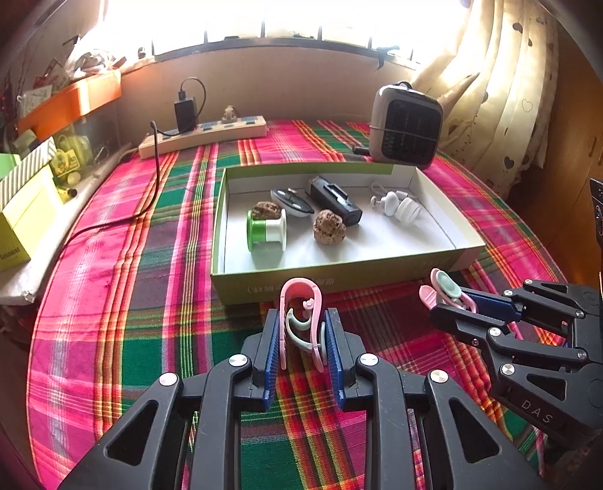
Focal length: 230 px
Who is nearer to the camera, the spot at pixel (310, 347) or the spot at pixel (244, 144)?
the spot at pixel (310, 347)

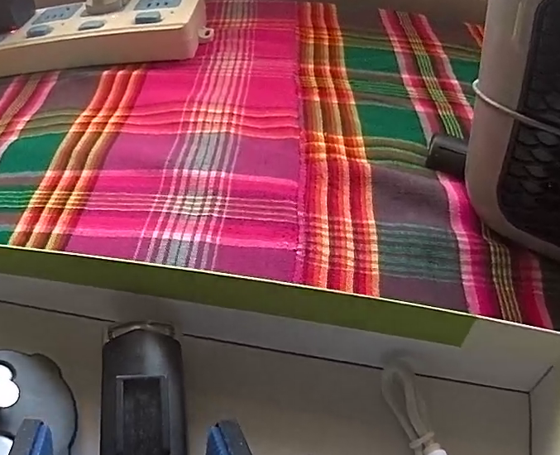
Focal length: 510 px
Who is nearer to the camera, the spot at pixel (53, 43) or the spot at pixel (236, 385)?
the spot at pixel (236, 385)

